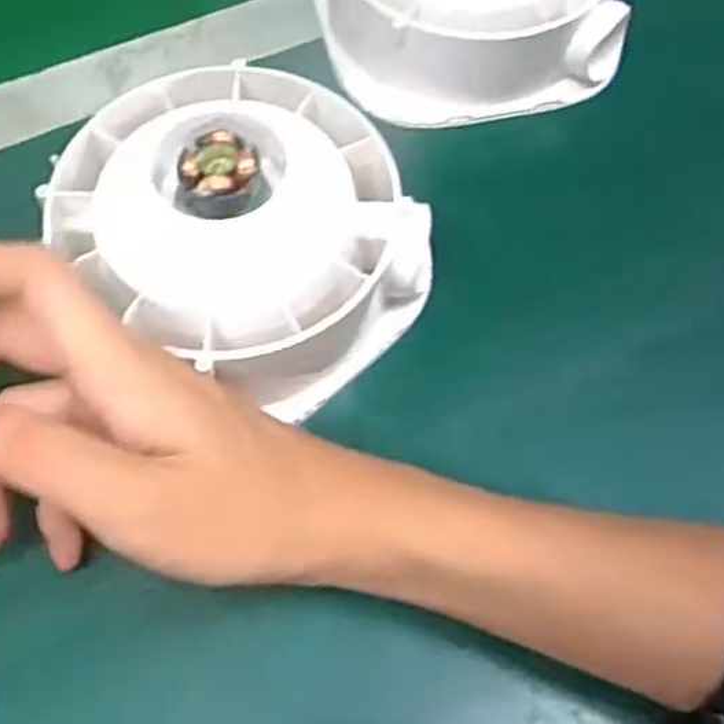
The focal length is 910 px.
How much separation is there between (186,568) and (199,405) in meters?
0.045

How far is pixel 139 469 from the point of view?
25.1cm

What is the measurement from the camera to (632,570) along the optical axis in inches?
10.41

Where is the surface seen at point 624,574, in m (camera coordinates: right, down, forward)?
(0.069, 0.055, 0.264)

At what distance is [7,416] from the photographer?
24.7 cm

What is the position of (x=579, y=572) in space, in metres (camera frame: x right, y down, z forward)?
(0.058, 0.055, 0.266)

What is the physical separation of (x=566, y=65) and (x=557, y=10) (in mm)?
25

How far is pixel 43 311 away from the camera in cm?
25.8

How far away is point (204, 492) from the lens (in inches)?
10.07

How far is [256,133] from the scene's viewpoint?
313 mm

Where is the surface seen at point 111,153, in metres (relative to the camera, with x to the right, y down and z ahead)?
(-0.096, -0.080, 0.332)

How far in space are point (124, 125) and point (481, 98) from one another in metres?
0.164

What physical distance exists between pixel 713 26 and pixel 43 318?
1.239 ft

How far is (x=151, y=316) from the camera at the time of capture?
30.6 centimetres

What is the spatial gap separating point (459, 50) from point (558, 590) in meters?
0.240

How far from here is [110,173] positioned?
327 mm

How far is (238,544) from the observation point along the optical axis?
0.848 ft
